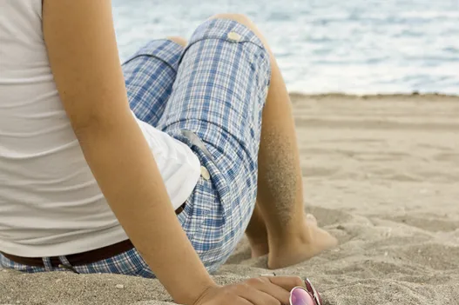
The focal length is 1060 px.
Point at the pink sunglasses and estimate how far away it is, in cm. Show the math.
Position in the image: (305, 295)
Endpoints: (290, 295), (320, 296)
Apparent span = sqrt((320 - 290)^2 + (296 - 295)^2) = 30 px
Physical span: about 5.0 cm
Distance = focal length * physical span / apparent span = 1060 * 5.0 / 30 = 176.7 cm
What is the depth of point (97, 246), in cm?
180.5
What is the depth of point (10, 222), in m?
1.780
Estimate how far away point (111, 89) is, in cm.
159.1
